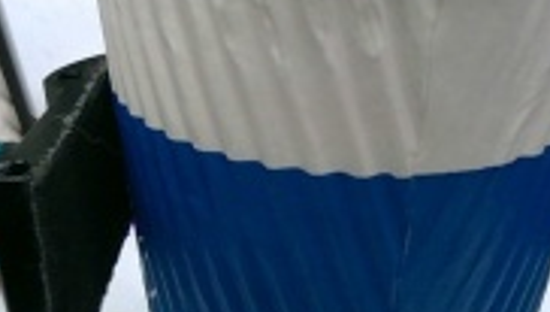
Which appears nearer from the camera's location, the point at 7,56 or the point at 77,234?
the point at 77,234

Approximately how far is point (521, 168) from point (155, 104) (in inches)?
1.63

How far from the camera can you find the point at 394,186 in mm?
68

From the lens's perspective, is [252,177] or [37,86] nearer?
[252,177]

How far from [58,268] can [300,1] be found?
46 millimetres

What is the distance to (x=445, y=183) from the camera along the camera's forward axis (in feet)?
0.223

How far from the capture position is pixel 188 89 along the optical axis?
0.070 m

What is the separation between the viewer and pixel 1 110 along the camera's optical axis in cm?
21.0

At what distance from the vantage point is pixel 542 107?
0.069m

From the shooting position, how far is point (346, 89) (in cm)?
6.3

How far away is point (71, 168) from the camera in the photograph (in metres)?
0.083

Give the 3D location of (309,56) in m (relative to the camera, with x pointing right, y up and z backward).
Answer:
(0.003, 0.009, -0.062)

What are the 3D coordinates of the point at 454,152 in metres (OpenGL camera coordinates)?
(0.018, 0.000, -0.066)

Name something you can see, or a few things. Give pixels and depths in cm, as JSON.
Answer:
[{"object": "cup", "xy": [358, 213], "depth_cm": 6.9}]

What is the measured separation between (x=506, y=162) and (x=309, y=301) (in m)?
0.027

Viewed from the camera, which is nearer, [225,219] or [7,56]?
[225,219]

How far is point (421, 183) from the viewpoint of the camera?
0.067 meters
